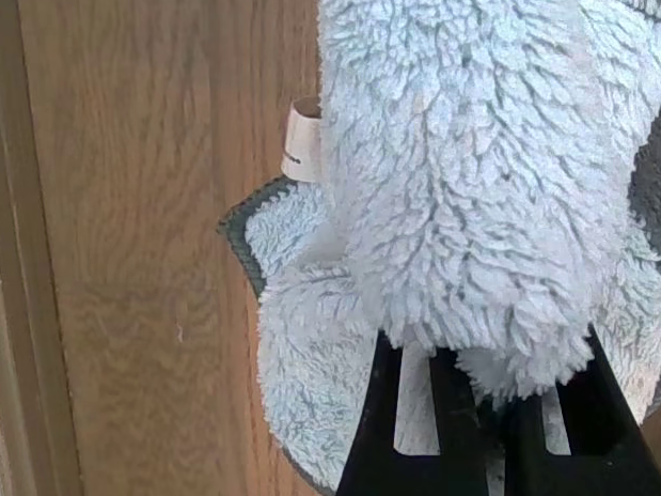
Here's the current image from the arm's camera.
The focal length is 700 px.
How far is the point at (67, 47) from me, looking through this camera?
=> approximately 45.3cm
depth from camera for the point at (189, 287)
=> approximately 50.5cm
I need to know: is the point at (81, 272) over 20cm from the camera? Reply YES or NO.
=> YES
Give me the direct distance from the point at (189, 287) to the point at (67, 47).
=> approximately 17.0cm
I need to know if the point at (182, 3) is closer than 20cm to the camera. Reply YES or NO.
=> NO
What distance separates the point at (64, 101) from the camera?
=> approximately 46.6cm
